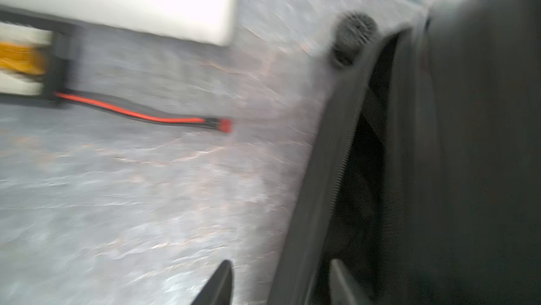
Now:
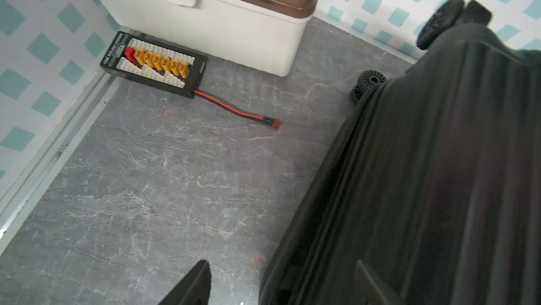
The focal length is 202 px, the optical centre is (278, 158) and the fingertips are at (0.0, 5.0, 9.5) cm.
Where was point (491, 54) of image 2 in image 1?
out of view
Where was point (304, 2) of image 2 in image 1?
out of view
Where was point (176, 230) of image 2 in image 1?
out of view
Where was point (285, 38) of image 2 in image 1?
out of view
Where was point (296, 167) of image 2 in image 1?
[267, 184]
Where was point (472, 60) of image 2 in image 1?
out of view
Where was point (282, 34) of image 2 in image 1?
out of view
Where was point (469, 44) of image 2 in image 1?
out of view
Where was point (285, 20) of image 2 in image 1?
out of view
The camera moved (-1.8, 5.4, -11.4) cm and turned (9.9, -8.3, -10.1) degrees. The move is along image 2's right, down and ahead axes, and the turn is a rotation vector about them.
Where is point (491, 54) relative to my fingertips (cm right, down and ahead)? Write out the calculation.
Same point in image 1: out of view, so can't triangulate
Depth ≈ 15.1 cm
Right of the camera ≈ 16.0 cm
Down from the camera ≈ -7.3 cm
Offset = (right, down, depth) - fingertips = (16.0, -7.3, 15.1) - (0.0, 5.0, 9.5) = (16.0, -12.3, 5.6) cm
Between the fingers? no
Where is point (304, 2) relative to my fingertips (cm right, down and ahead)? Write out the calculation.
Same point in image 1: out of view, so can't triangulate
Depth ≈ 23.1 cm
Right of the camera ≈ 2.9 cm
Down from the camera ≈ -16.7 cm
Offset = (right, down, depth) - fingertips = (2.9, -16.7, 23.1) - (0.0, 5.0, 9.5) = (2.9, -21.7, 13.6) cm
Between the fingers? no
